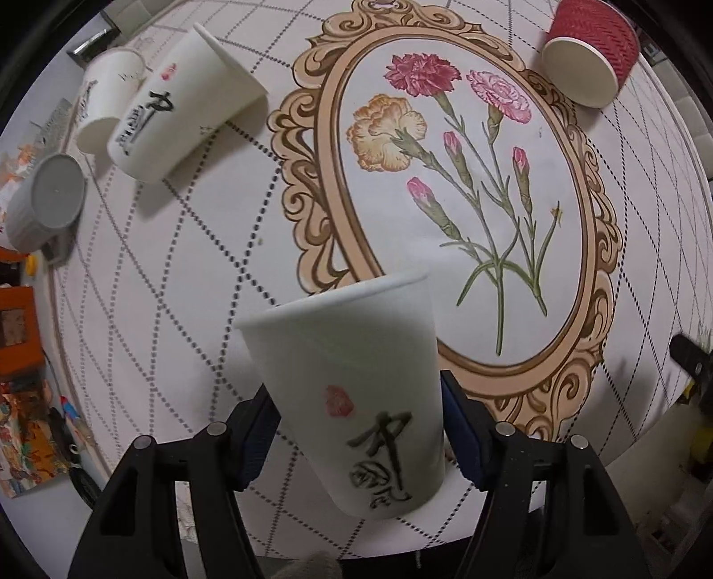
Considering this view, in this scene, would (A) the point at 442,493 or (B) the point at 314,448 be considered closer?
(B) the point at 314,448

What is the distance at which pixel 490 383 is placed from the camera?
0.134 metres

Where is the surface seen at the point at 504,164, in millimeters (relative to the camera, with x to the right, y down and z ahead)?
(84, -78, 126)

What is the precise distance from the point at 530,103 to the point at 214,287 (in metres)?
0.238

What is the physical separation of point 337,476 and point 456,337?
0.088 meters

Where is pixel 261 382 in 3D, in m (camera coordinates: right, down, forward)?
(-0.055, 0.046, 0.143)

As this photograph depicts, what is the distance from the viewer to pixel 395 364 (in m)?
0.074

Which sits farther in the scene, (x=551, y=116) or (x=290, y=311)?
(x=551, y=116)

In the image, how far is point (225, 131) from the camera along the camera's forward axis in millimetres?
136

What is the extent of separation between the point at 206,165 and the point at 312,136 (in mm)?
70

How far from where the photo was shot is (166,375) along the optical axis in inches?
5.82

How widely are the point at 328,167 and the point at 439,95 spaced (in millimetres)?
85

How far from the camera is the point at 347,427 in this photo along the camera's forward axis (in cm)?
7.5

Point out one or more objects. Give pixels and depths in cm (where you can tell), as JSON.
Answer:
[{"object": "plain white cup", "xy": [107, 98]}, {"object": "white paper cup", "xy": [352, 383], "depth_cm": 7.1}, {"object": "red ribbed cup", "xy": [588, 54]}, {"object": "grey cup", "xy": [45, 209]}]

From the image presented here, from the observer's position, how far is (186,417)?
0.487ft

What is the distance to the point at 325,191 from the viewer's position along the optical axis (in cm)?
13.4

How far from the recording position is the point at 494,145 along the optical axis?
0.126 metres

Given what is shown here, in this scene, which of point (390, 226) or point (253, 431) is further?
point (390, 226)
